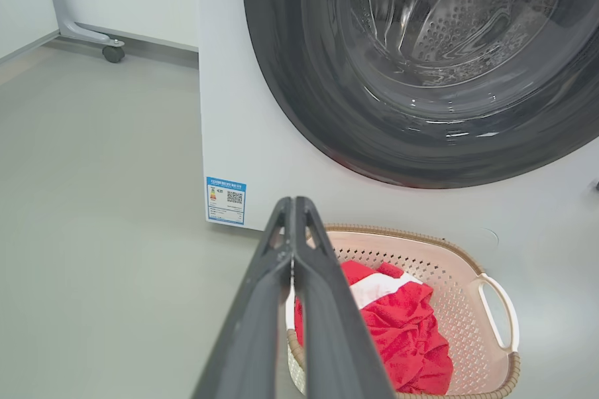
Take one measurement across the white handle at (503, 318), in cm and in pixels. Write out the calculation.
Physical size ≈ 10.6 cm
Endpoints: (486, 274), (516, 351)
Size in the image = √((516 - 486)² + (351 - 274)²) = 83 px
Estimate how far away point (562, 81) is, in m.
0.391
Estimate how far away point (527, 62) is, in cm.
40.5
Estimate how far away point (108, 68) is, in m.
0.989
